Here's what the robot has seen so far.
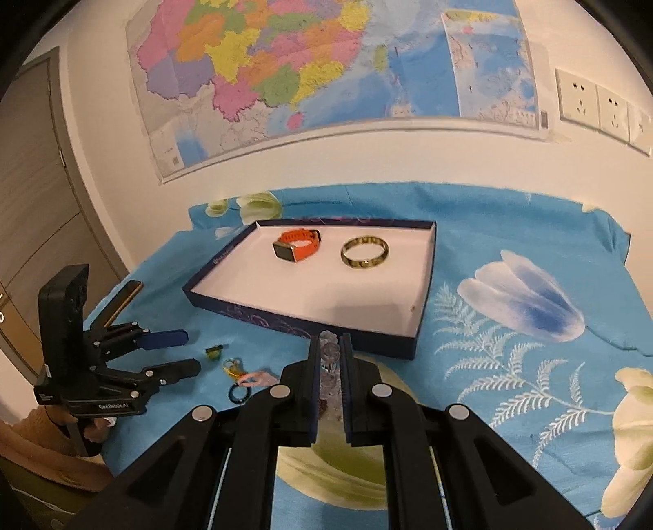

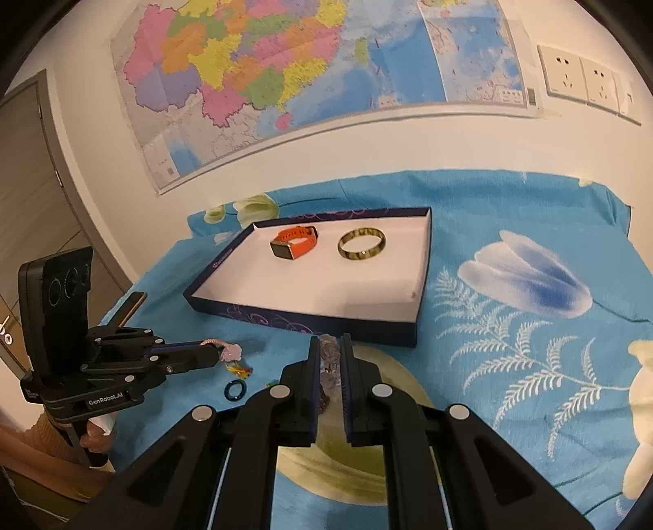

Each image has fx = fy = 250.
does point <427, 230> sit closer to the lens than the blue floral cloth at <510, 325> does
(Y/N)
N

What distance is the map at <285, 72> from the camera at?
309 mm

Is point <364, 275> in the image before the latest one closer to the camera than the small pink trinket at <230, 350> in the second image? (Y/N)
N

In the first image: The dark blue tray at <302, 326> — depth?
221 mm

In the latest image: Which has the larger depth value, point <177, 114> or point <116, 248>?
Point <116, 248>

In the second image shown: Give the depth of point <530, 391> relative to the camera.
121 mm

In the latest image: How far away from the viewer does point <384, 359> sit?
188 mm

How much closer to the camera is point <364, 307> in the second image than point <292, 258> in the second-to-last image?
97 mm

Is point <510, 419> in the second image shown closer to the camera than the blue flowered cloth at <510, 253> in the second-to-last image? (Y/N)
Y

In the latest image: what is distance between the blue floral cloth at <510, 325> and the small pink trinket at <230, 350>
231 mm

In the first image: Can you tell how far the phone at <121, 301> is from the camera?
368 mm

